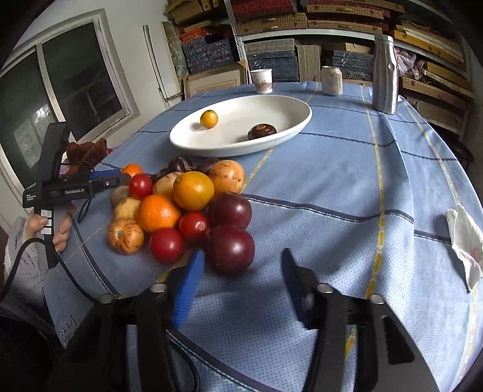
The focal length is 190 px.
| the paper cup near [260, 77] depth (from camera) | 0.489 m |
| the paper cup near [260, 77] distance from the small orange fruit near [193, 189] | 0.527 m |
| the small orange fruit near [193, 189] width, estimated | 0.038 m |
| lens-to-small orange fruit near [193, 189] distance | 0.156 m |
